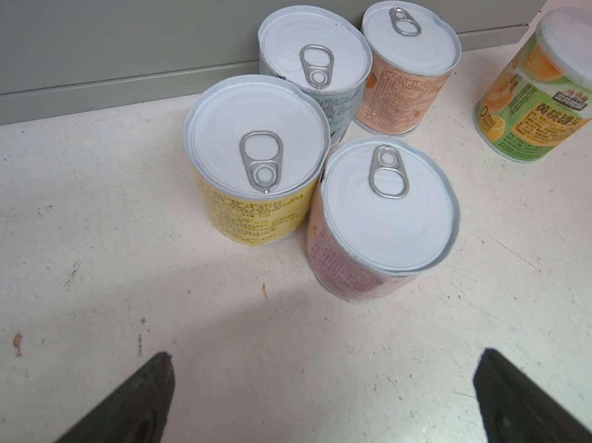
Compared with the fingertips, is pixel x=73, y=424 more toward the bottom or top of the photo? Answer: bottom
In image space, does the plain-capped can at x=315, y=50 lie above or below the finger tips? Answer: above
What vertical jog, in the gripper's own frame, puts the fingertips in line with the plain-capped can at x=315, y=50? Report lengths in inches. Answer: 3 inches up
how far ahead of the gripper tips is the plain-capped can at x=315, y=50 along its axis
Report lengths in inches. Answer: 6 inches
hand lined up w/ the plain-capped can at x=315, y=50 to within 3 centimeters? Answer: no
